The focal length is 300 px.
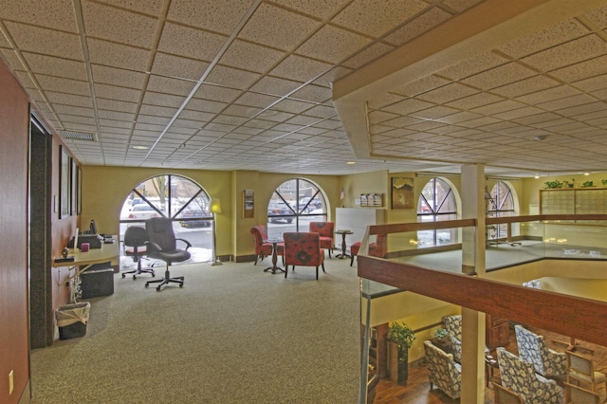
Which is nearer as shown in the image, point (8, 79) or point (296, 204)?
point (8, 79)

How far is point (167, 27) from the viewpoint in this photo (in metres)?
1.43

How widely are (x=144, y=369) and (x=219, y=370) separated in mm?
720

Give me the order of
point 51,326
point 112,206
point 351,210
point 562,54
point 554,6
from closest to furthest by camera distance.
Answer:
point 554,6, point 562,54, point 51,326, point 112,206, point 351,210

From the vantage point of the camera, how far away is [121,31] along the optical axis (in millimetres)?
1454

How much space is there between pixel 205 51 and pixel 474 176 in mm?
5976

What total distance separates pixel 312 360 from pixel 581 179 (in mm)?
10850

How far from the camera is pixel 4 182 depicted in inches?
72.6

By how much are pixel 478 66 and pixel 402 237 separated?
144 inches

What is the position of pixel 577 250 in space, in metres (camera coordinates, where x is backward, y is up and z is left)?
(-7.15, -1.15, -6.45)

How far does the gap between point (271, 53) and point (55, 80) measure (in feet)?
5.07

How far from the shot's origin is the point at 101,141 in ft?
13.6

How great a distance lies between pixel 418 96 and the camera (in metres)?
2.34

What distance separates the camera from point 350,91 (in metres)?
1.96

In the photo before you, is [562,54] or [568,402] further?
[568,402]

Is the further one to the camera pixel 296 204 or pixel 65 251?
pixel 296 204

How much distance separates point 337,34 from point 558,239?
8299mm

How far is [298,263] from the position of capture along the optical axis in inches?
257

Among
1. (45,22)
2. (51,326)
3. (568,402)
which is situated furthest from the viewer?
(51,326)

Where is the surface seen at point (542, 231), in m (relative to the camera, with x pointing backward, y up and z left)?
(-6.93, -0.68, -5.45)

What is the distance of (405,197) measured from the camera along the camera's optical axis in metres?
8.67

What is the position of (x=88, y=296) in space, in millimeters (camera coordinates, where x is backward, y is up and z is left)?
(-5047, -1569, 3572)

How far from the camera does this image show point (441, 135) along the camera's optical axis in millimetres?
3688
